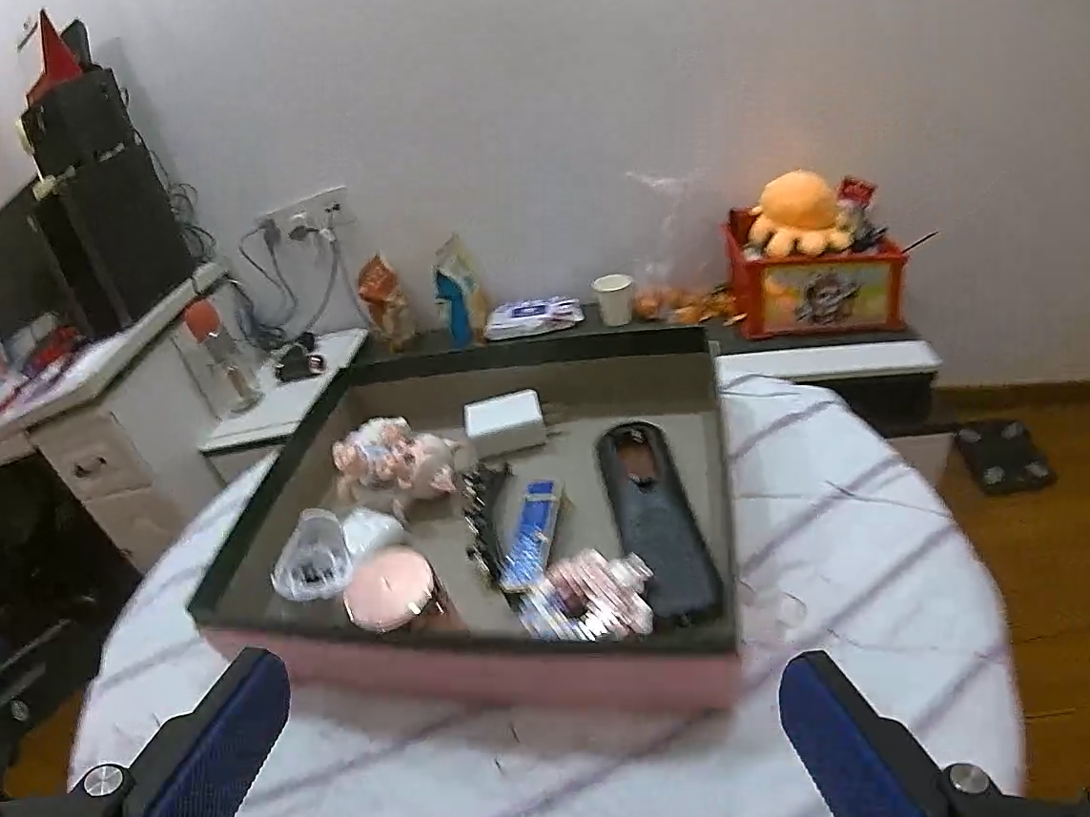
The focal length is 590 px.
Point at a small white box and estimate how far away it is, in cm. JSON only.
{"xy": [506, 423], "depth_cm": 38.6}
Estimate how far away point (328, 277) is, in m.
1.24
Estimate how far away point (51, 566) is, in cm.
136.0
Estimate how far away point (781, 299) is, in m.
0.96
